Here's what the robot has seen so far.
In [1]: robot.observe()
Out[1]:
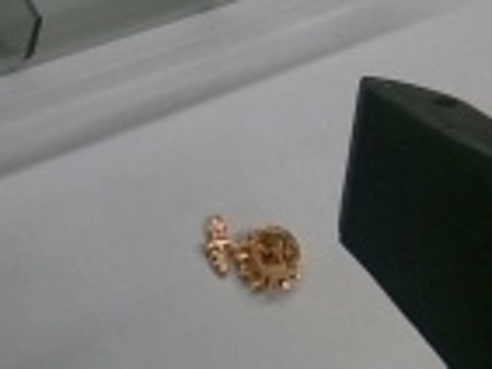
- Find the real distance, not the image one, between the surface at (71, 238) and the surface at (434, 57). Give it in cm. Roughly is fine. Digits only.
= 12
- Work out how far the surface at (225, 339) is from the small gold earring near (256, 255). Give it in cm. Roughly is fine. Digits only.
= 2
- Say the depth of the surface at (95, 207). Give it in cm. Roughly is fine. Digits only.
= 17
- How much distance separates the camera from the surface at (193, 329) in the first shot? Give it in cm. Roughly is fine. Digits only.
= 16
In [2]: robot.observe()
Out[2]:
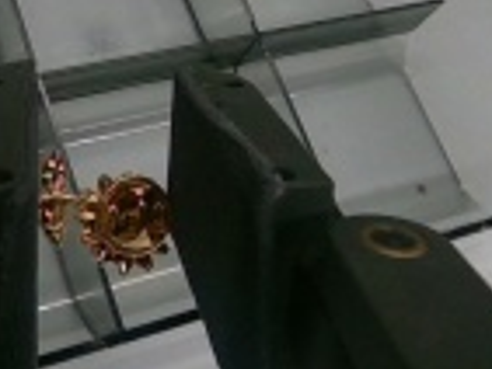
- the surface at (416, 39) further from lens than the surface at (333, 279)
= yes
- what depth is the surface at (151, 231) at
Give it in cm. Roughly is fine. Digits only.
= 10
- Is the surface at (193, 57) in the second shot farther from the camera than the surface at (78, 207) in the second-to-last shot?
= yes
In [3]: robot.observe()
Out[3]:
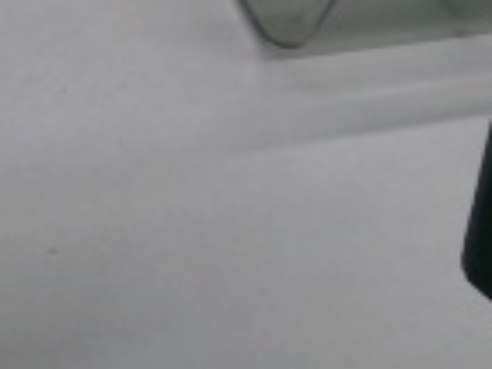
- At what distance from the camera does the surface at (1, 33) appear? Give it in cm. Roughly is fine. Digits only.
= 17
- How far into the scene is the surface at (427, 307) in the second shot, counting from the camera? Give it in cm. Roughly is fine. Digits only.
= 7
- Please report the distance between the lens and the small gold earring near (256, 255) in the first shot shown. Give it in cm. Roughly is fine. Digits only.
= 17
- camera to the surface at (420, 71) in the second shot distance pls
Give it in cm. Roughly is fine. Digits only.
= 23
